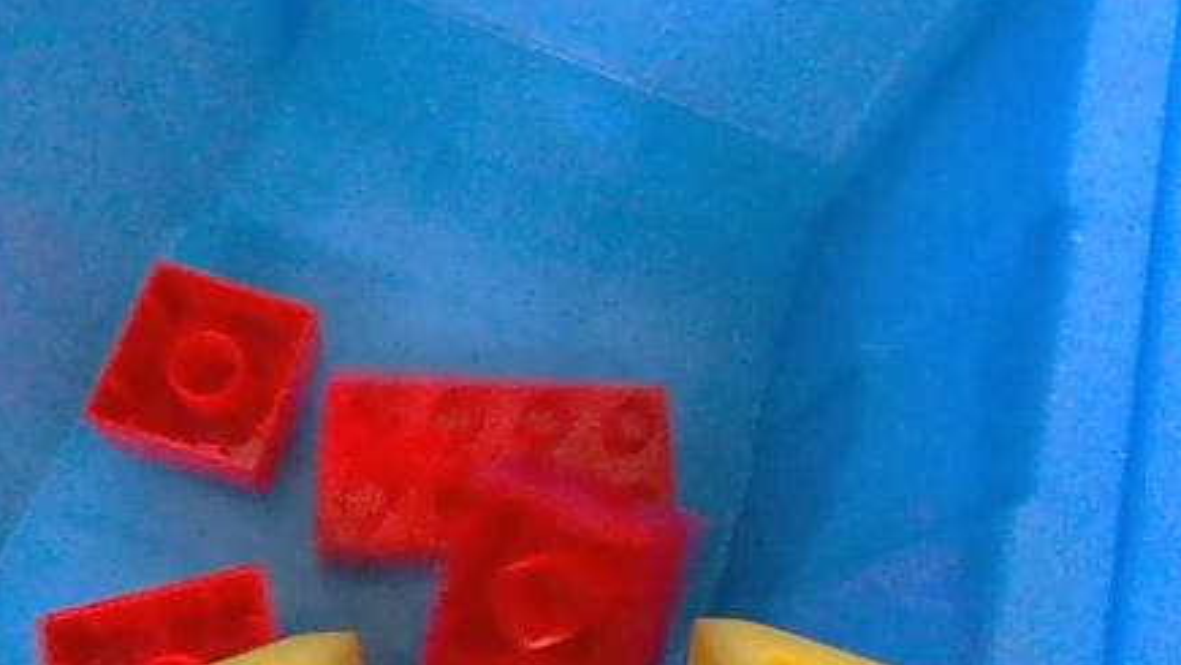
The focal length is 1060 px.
### From where this photo was taken, how far away is the studs-up brick at [215, 359]?
Roughly 18.9 cm

### What's the distance to the smooth plastic tray at [666, 6] from the camera position?
Roughly 20.5 cm

### need width of the studs-up brick at [215, 359]
Roughly 3.4 cm

